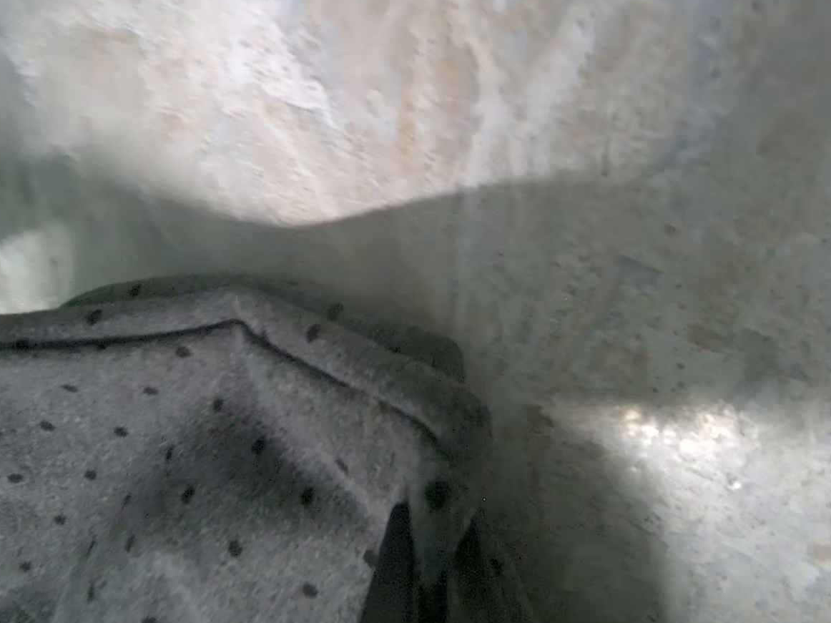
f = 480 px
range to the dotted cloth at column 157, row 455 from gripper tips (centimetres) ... 10.2
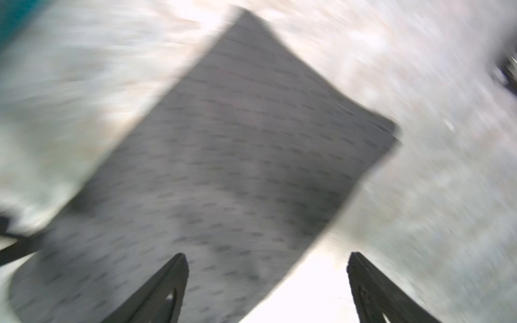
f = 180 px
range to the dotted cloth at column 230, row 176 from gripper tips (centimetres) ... 13.3
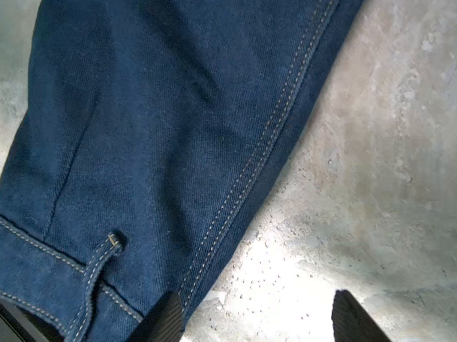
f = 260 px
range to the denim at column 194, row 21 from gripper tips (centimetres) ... 14.9
